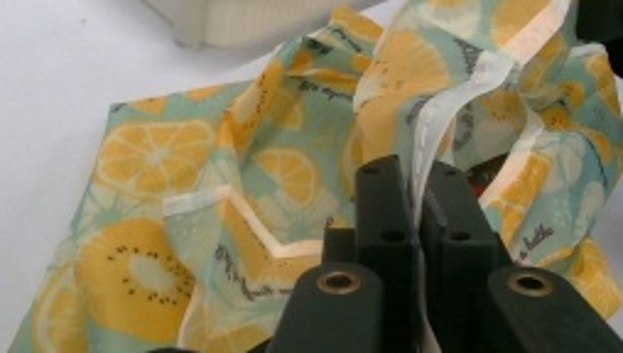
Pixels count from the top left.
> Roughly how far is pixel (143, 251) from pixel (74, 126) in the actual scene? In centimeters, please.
11.0 centimeters
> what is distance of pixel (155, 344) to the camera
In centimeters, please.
16.6 centimeters
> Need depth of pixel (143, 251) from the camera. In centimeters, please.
18.4 centimeters
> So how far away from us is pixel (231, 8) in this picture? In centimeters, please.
31.0 centimeters
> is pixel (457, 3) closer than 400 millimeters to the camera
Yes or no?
yes
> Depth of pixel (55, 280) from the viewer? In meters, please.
0.192 meters
